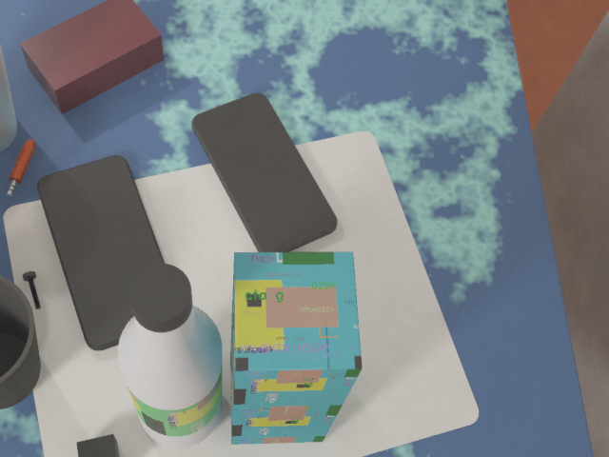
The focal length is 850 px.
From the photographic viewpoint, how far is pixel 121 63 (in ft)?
2.332

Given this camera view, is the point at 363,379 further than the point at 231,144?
No

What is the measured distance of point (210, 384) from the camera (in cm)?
49.7

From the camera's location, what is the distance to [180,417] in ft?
1.713

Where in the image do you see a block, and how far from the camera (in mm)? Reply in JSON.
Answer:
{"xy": [92, 52], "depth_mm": 701}

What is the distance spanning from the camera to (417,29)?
786 mm

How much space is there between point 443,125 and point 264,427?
32.2cm

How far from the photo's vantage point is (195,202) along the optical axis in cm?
69.0

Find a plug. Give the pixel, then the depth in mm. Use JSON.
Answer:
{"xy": [21, 165], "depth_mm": 680}

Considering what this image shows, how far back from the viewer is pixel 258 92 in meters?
0.732

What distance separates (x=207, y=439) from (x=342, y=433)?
97 millimetres

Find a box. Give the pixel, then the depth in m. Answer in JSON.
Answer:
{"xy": [291, 345], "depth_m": 0.446}

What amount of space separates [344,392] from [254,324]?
7.7cm

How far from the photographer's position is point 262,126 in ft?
2.352

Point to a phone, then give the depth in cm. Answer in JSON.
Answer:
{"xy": [99, 242], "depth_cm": 65.9}

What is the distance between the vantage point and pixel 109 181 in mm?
682

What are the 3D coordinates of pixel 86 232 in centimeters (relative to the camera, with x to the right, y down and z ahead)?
(-16.9, 0.3, 66.1)

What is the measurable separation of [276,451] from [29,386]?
0.180 m

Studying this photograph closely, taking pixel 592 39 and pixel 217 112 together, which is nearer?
pixel 217 112

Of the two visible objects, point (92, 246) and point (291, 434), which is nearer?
point (291, 434)

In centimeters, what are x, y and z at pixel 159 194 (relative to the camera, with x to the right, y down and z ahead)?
(-11.7, -2.7, 69.0)
